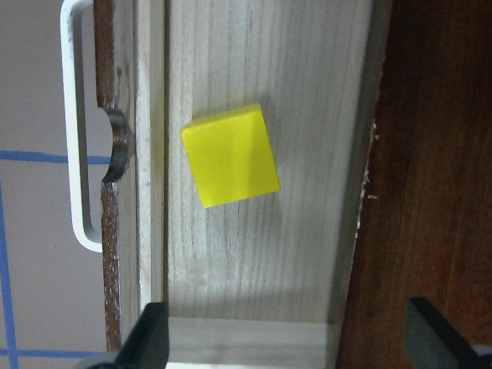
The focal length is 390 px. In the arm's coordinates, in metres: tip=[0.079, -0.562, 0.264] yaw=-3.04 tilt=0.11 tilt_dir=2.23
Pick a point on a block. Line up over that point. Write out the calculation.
Block: pixel (228, 148)
Going straight down, the gripper lands at: (261, 211)
Gap right in the picture: about -0.023 m
Gap up in the picture: about 0.055 m
Picture right, in the arm's axes = (cos(yaw), sin(yaw)) = (cos(-3.04), sin(-3.04)) = (-0.995, -0.101)
Picture up, in the arm's axes = (-sin(yaw), cos(yaw)) = (0.101, -0.995)
Move = gap right * picture right + gap up * picture up = -0.023 * (-0.995, -0.101) + 0.055 * (0.101, -0.995) = (0.028, -0.052) m
New position = tip + move = (0.079, -0.562) + (0.028, -0.052) = (0.107, -0.614) m
Distance to move = sqrt(0.028^2 + (-0.052)^2) = 0.059 m
Lined up before the move (within 0.02 m)? 0.059 >= 0.02, so no
